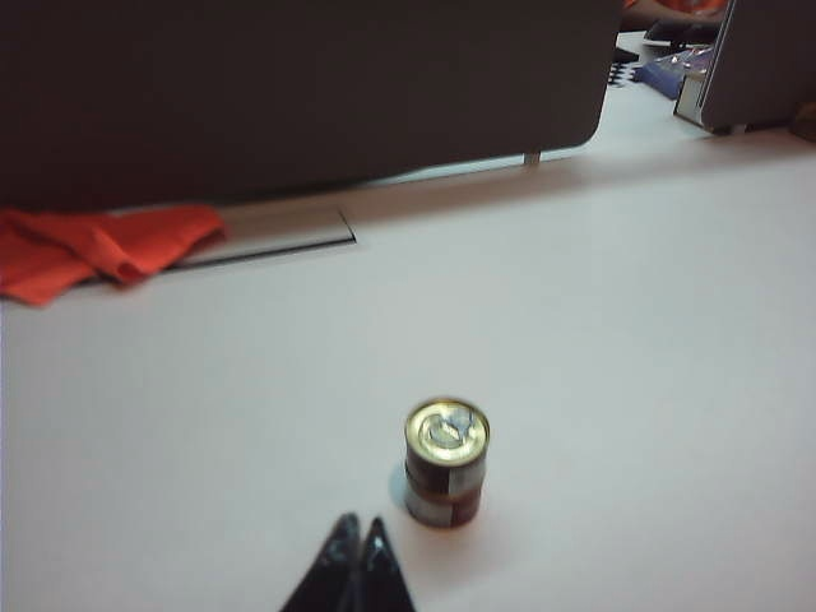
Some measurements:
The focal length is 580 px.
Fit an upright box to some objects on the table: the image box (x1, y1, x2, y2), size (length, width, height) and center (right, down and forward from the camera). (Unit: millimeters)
- small tin can: [405, 398, 490, 527]; [53, 52, 71]; [25, 109, 387] mm

